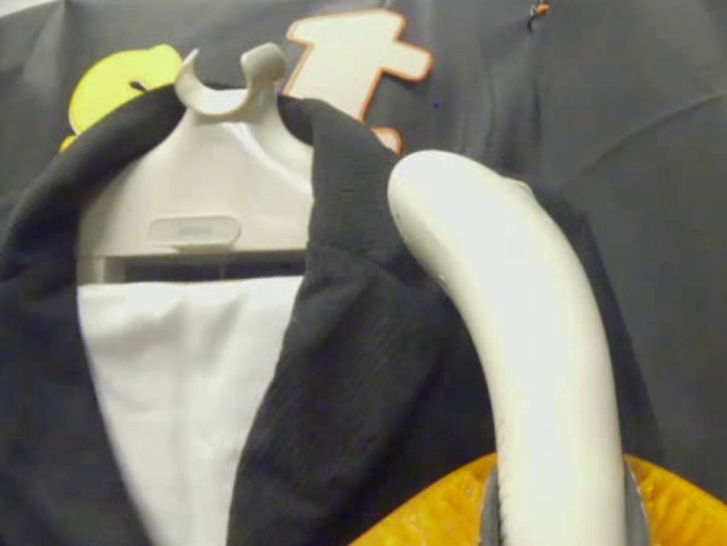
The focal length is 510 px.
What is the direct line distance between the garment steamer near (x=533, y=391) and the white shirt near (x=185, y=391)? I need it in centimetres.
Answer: 15.9 cm
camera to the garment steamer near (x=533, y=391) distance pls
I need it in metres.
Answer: 0.102 m
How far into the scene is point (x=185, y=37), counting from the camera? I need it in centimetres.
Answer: 65.0 cm
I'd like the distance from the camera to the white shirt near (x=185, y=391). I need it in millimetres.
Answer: 206 mm
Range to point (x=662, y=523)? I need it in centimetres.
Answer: 8.4 cm
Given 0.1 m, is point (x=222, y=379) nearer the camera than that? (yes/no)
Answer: no
